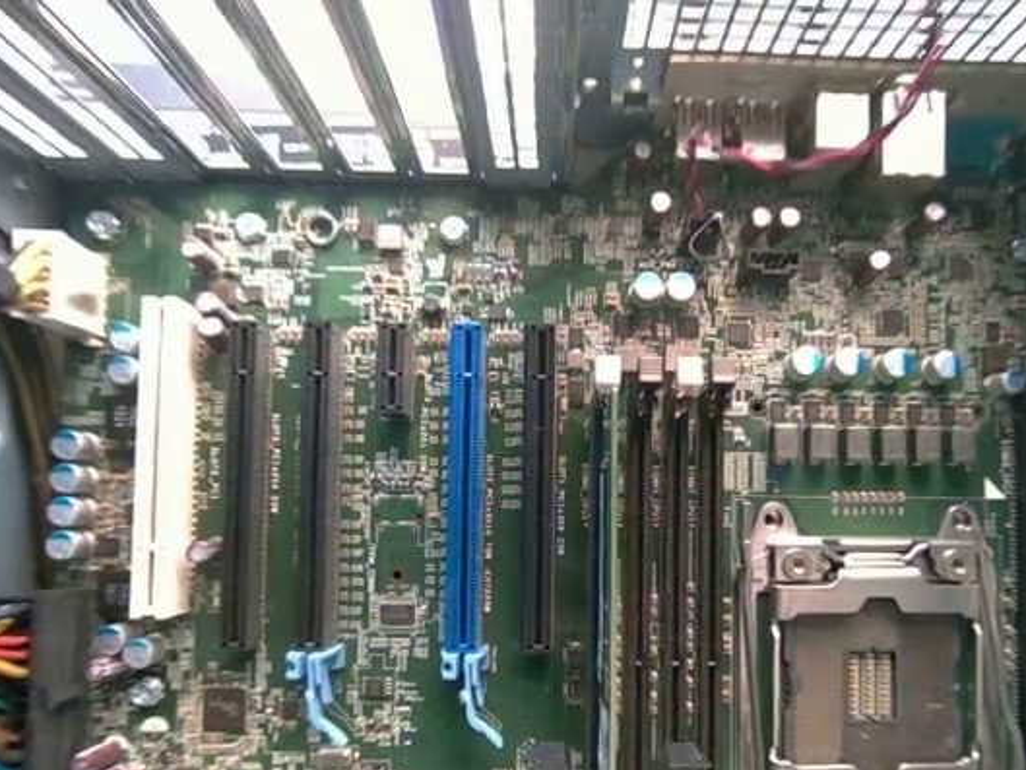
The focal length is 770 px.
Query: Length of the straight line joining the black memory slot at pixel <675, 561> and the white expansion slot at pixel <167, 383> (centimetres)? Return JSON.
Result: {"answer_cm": 15}
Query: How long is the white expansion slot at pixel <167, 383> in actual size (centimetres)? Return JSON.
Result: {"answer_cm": 9}
